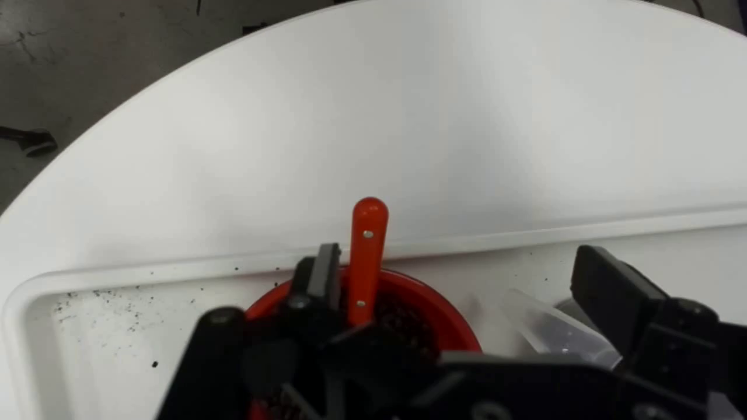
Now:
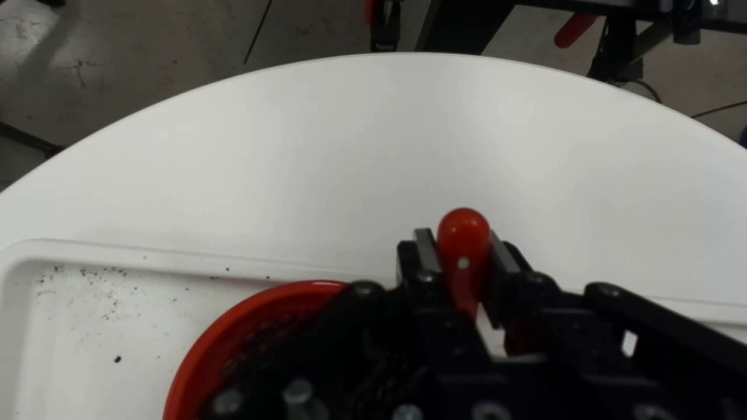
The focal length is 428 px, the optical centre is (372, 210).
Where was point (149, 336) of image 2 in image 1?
[178, 338]
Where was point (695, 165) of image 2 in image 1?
[699, 62]
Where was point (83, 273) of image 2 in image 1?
[96, 293]
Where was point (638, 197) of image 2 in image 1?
[640, 108]
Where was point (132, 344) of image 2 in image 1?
[164, 348]
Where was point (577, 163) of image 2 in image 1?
[574, 84]
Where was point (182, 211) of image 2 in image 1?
[176, 213]
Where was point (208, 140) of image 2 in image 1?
[182, 135]
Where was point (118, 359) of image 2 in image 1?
[155, 364]
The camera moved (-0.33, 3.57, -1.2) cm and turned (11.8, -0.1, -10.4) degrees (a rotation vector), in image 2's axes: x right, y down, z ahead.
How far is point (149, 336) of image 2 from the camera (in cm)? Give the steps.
In image 1: (178, 338)
Lens distortion: small
Without the rotation = (178, 338) rotated by (-11.8, 0.1, 10.4) degrees = (134, 399)
Shift in y = 399 - 336 = 63 px
Pixels from centre = 399 - 210 = 189 px
Depth = (focal length × move down - pixels from centre × move ahead) / shift = (428 × 3.57 - 189 × (-1.2)) / 63 = (1527.96 - (-226.8)) / 63 = 1754.76 / 63 = 27.9 cm
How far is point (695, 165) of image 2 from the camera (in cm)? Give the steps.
In image 1: (699, 62)
Lens distortion: small
Without the rotation = (699, 62) rotated by (-11.8, 0.1, 10.4) degrees = (702, 213)
Shift in y = 213 - 165 = 48 px
Pixels from centre = 213 - 210 = 3 px
Depth = (focal length × move down - pixels from centre × move ahead) / shift = (428 × 3.57 - 3 × (-1.2)) / 48 = (1527.96 - (-3.6)) / 48 = 1531.56 / 48 = 31.9 cm
